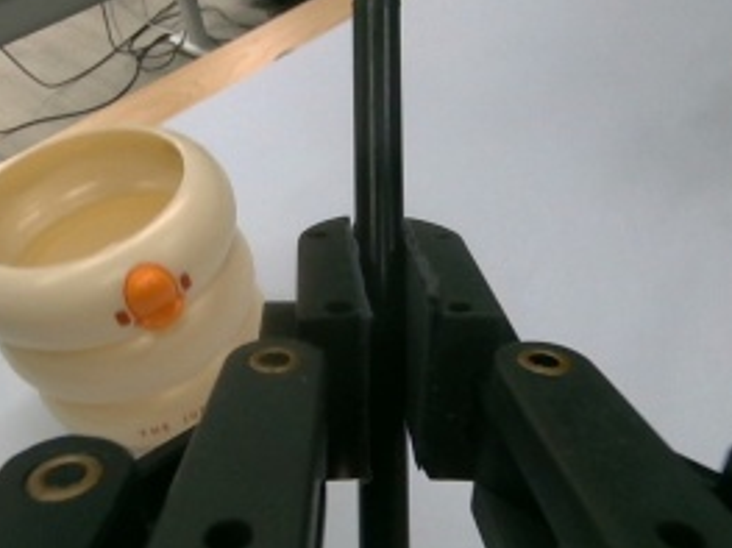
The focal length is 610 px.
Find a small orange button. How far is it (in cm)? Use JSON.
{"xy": [157, 293], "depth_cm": 18.7}
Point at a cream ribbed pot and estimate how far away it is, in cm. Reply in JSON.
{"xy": [96, 293], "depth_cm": 18.4}
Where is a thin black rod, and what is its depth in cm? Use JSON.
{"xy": [377, 162], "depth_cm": 10.9}
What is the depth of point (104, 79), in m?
1.947
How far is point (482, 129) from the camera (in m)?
0.377
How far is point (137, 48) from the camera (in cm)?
205.2
